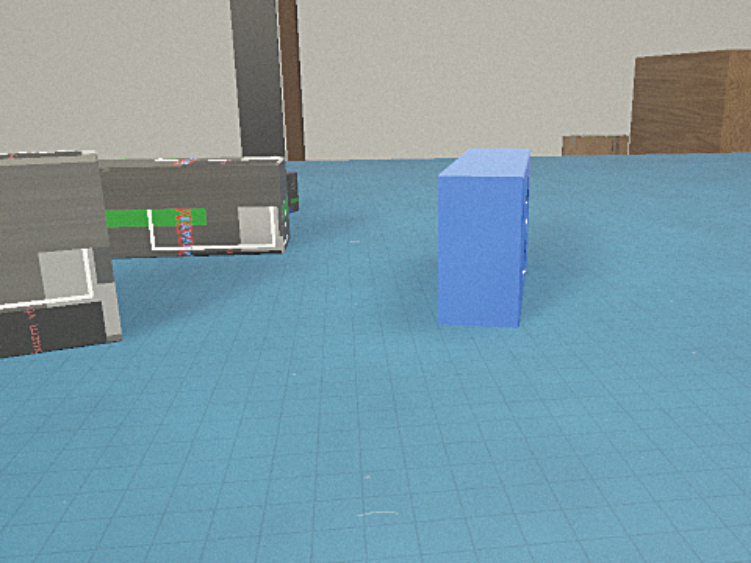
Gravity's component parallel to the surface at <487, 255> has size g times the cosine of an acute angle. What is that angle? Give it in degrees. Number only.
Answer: 0
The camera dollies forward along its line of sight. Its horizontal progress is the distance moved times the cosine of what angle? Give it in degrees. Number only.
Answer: 16
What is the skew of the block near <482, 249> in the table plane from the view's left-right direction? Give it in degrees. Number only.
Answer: 76
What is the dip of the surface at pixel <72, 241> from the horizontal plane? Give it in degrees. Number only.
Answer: 90
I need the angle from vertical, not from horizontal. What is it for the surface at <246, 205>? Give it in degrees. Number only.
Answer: 0
